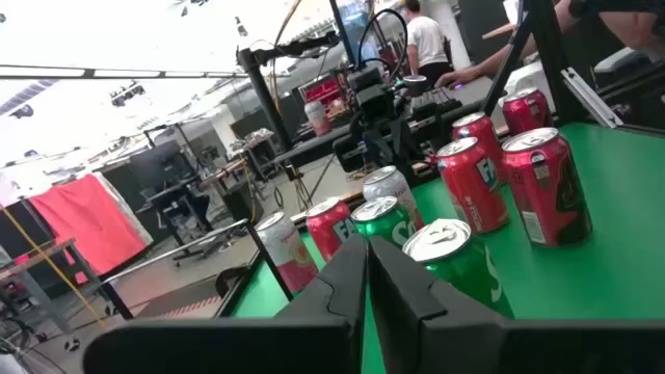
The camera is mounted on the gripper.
If the camera may only move in a straight line, which of the silver-topped can at x=444, y=247 or the silver can at x=384, y=183 is the shorter trip to bump? -> the silver-topped can
Trimming the image upward from its lower edge, which of the silver can at x=384, y=183 or the silver-topped can at x=444, y=247 is the last to be trimmed off? -> the silver can
If someone wrongly assumed the silver-topped can at x=444, y=247 and the silver can at x=384, y=183 were equally far from the camera, would they underestimate or overestimate how big the silver can at x=384, y=183 is compared with the silver-topped can at x=444, y=247? -> underestimate
Hauling the silver-topped can at x=444, y=247 over to the red can at x=546, y=187, which side of the silver-topped can at x=444, y=247 is the trailing side, right or left? -> left
Would the red can at x=546, y=187 sit on the left once the photo is rotated through 180 degrees? -> yes
Which half of the photo would you search to find the silver-topped can at x=444, y=247, right or left? -> right
